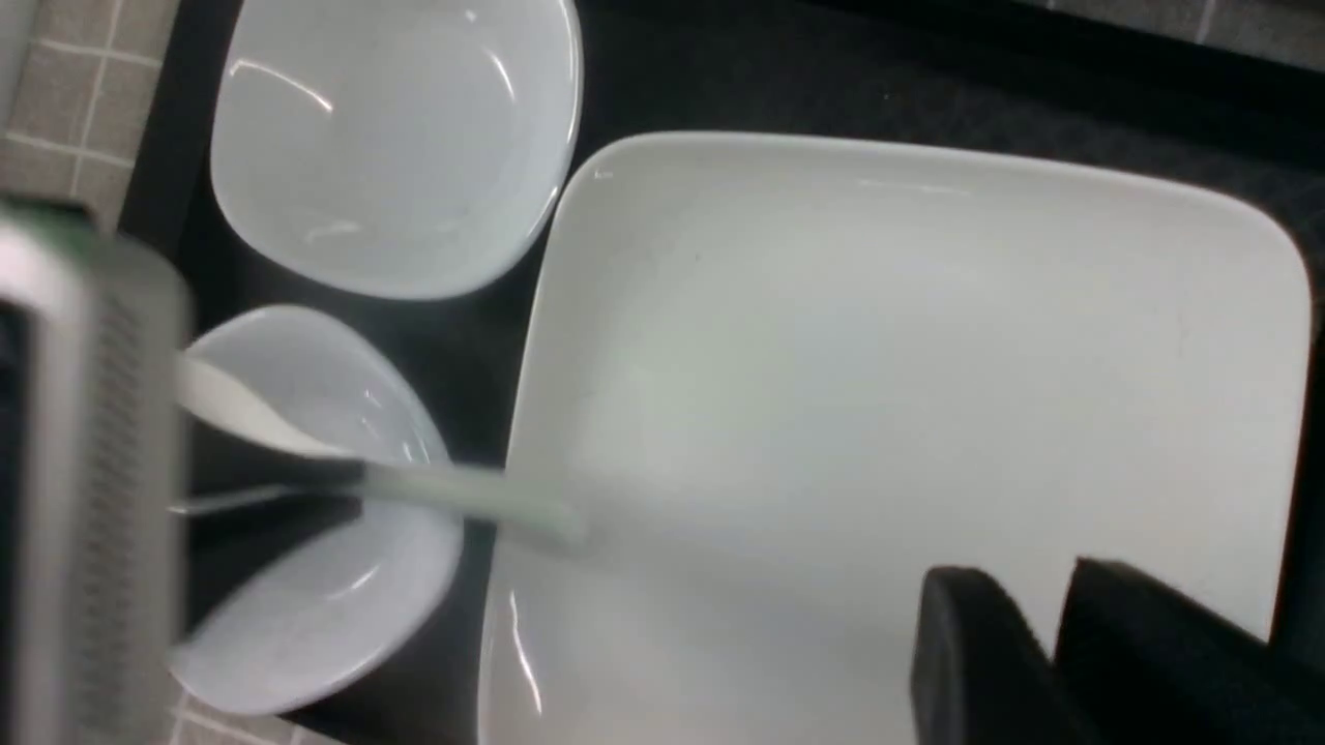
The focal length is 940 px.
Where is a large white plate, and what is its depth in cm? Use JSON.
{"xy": [904, 358], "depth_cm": 31.0}
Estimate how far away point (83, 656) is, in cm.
12.8
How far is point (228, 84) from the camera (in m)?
0.324
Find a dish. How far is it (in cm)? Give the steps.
Location: (398, 105)
Endpoints: (211, 149), (571, 149)
Apparent size = 571 − 211 = 360 px
True size ≈ 12.6 cm
Depth = focal length × true size / apparent size = 940 × 12.6 / 360 = 32.9 cm
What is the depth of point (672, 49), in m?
0.327
